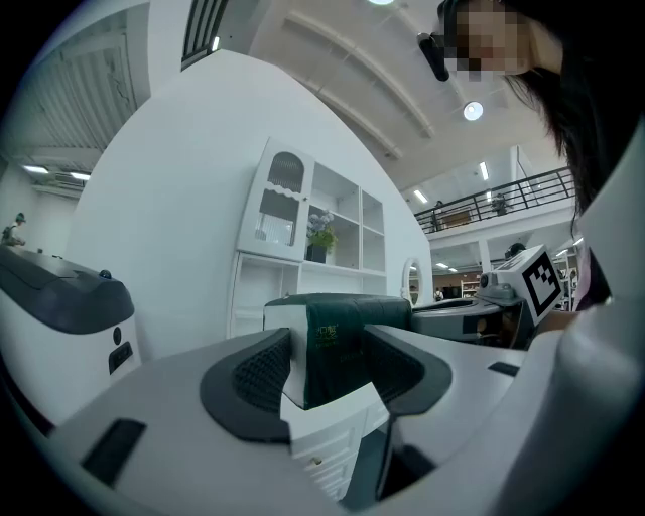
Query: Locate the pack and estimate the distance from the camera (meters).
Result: (338, 332), 0.10 m
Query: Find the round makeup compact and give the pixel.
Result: not in the image
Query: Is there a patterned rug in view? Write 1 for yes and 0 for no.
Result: 0
